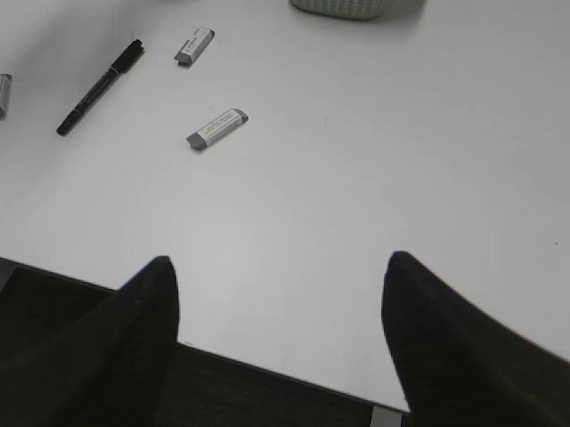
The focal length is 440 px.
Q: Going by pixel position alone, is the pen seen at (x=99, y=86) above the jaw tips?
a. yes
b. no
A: a. yes
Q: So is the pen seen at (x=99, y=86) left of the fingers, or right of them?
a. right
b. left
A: b. left
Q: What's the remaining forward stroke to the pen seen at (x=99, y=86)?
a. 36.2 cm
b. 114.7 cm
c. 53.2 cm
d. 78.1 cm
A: a. 36.2 cm
